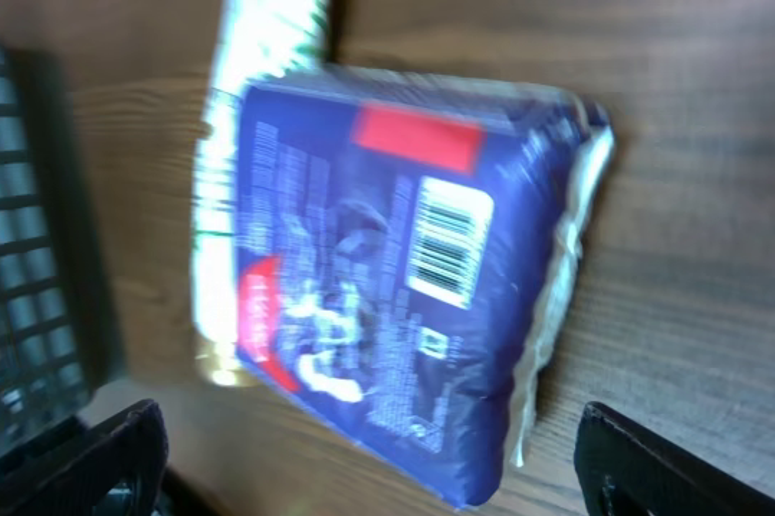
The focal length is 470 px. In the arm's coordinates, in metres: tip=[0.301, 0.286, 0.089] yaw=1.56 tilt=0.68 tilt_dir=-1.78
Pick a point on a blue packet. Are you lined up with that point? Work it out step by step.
Blue packet: pixel (419, 177)
Where the gripper would land, going straight down: (470, 344)
Offset right in the picture ~ -0.017 m
Offset up in the picture ~ 0.044 m
Picture right, in the arm's axes = (cos(yaw), sin(yaw)) = (cos(1.56), sin(1.56)) = (0.011, 1.000)
Picture up, in the arm's axes = (-sin(yaw), cos(yaw)) = (-1.000, 0.011)
Move = offset right * picture right + offset up * picture up = -0.017 * (0.011, 1.000) + 0.044 * (-1.000, 0.011) = (-0.044, -0.017) m
Target = tip + move = (0.301, 0.286) + (-0.044, -0.017) = (0.257, 0.269) m
Distance to move = sqrt((-0.044)**2 + (-0.017)**2) = 0.047 m
Lined up (within 0.02 m)? 0.047 >= 0.02, so no
